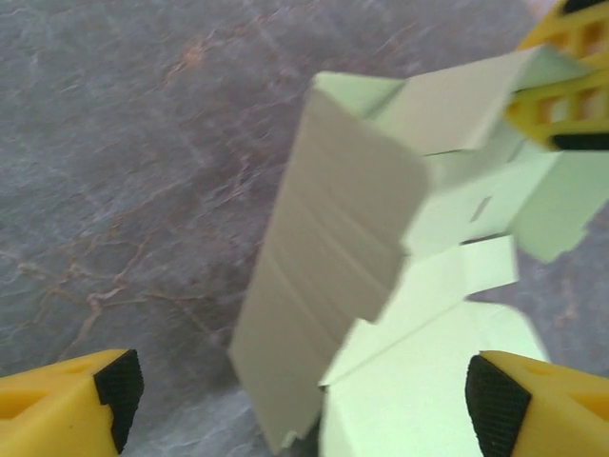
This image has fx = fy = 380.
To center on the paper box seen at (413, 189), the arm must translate right.
